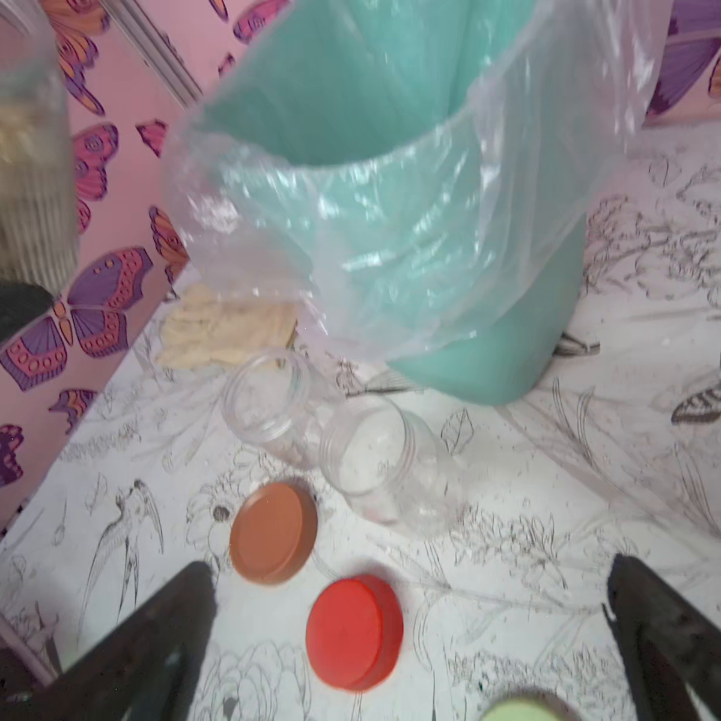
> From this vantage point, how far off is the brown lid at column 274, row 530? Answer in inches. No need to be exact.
I'd say 15 in.
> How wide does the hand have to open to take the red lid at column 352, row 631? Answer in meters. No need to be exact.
It's about 0.07 m across.
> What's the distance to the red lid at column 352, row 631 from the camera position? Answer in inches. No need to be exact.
About 12 in from the camera.
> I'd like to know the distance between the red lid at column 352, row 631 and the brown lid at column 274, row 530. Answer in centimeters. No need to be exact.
It's about 12 cm.
